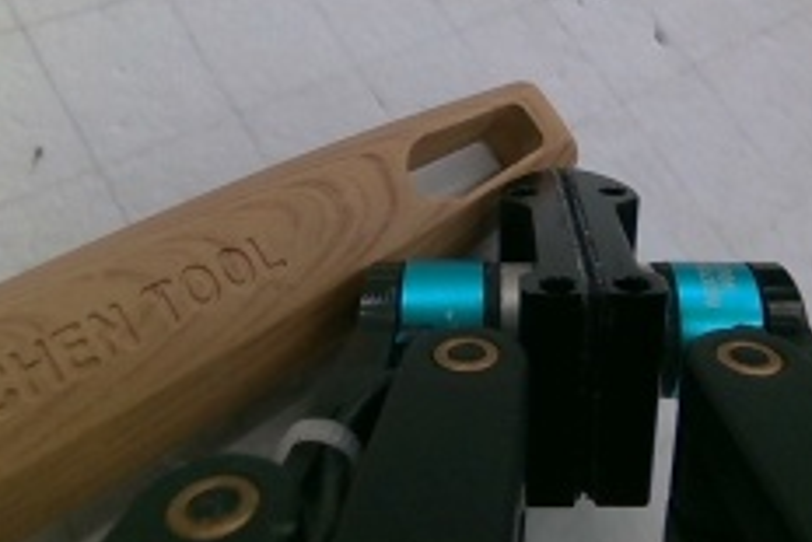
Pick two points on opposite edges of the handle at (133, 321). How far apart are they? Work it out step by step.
Actual span ≈ 2.0 cm
Edge pixels: (97, 242), (188, 443)
Span in the image = √((188 - 97)² + (443 - 242)²) = 221 px
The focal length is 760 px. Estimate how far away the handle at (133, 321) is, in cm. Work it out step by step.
Distance from the camera = focal length · actual span / span in the image = 760 · 2.0 / 221 = 6.9 cm
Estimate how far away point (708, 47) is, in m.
0.147
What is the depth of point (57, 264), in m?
0.067
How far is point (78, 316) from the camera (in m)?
0.065
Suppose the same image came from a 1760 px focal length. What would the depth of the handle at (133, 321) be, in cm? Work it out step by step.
Distance from the camera = focal length · actual span / span in the image = 1760 · 2.0 / 221 = 15.9 cm
